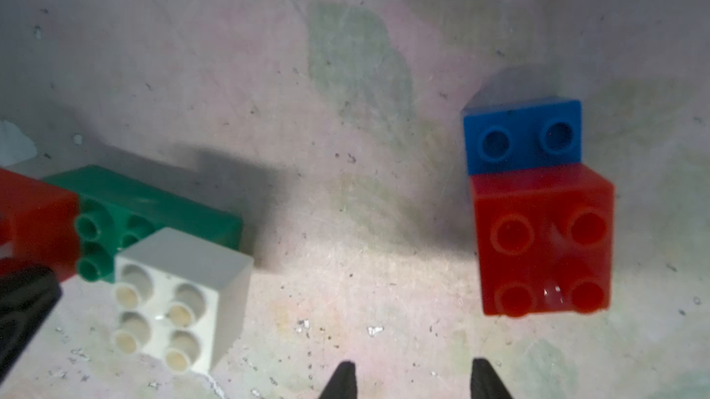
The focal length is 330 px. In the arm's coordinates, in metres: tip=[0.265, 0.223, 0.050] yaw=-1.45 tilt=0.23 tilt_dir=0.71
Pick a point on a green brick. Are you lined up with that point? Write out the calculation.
Green brick: pixel (127, 208)
Going straight down, the gripper lands at: (417, 291)
Error right in the picture ≈ -0.097 m
Error up in the picture ≈ 0.035 m
Picture right, in the arm's axes = (cos(yaw), sin(yaw)) = (cos(-1.45), sin(-1.45)) = (0.121, -0.993)
Picture up, in the arm's axes = (-sin(yaw), cos(yaw)) = (0.993, 0.121)
Move = error right × picture right + error up × picture up = -0.097 × (0.121, -0.993) + 0.035 × (0.993, 0.121) = (0.023, 0.101) m
Target = tip + move = (0.265, 0.223) + (0.023, 0.101) = (0.288, 0.324) m
Length of the move = √(0.023² + 0.101²) = 0.104 m
Lined up (within 0.02 m)? 0.104 ≥ 0.02, so no
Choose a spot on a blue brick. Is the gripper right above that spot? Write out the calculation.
Blue brick: pixel (523, 136)
Going straight down, the gripper lands at: (417, 291)
Error right in the picture ≈ 0.030 m
Error up in the picture ≈ 0.061 m
Picture right, in the arm's axes = (cos(yaw), sin(yaw)) = (cos(-1.45), sin(-1.45)) = (0.121, -0.993)
Picture up, in the arm's axes = (-sin(yaw), cos(yaw)) = (0.993, 0.121)
Move = error right × picture right + error up × picture up = 0.030 × (0.121, -0.993) + 0.061 × (0.993, 0.121) = (0.064, -0.022) m
Target = tip + move = (0.265, 0.223) + (0.064, -0.022) = (0.329, 0.201) m
Length of the move = √(0.064² + (-0.022)²) = 0.068 m
Lined up (within 0.02 m)? 0.068 ≥ 0.02, so no
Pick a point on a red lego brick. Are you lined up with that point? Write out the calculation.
Red lego brick: pixel (542, 210)
Going straight down, the gripper lands at: (417, 291)
Error right in the picture ≈ 0.032 m
Error up in the picture ≈ 0.047 m
Picture right, in the arm's axes = (cos(yaw), sin(yaw)) = (cos(-1.45), sin(-1.45)) = (0.121, -0.993)
Picture up, in the arm's axes = (-sin(yaw), cos(yaw)) = (0.993, 0.121)
Move = error right × picture right + error up × picture up = 0.032 × (0.121, -0.993) + 0.047 × (0.993, 0.121) = (0.051, -0.026) m
Target = tip + move = (0.265, 0.223) + (0.051, -0.026) = (0.316, 0.197) m
Length of the move = √(0.051² + (-0.026)²) = 0.057 m
Lined up (within 0.02 m)? 0.057 ≥ 0.02, so no
